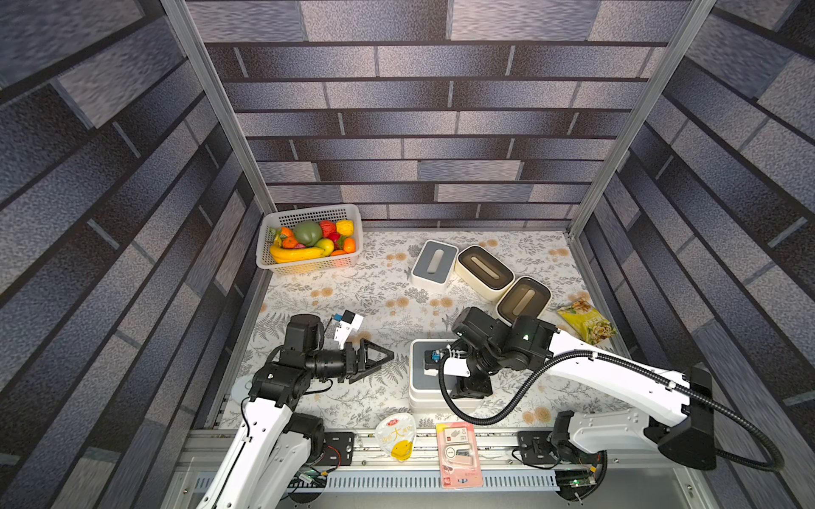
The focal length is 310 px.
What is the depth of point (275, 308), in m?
1.014
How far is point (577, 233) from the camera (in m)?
1.260
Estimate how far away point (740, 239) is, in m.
0.630
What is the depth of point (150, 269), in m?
0.649
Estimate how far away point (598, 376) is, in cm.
45.2
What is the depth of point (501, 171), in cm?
108.2
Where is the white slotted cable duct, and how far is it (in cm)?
(336, 481), 71.9 cm
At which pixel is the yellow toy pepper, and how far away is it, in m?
(346, 227), 1.167 m
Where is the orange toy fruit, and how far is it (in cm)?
(349, 245), 111.8 cm
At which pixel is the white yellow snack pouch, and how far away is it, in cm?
(396, 432), 70.0 cm
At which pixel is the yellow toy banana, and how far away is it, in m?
(279, 254), 1.020 m
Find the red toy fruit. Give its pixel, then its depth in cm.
(328, 228), 114.5 cm
